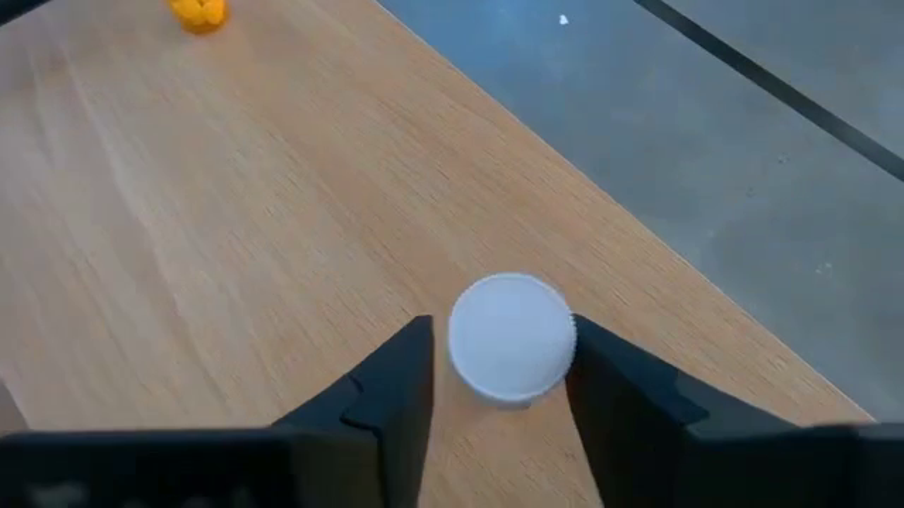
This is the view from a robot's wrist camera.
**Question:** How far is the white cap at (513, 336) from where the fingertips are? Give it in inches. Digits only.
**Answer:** 0.7

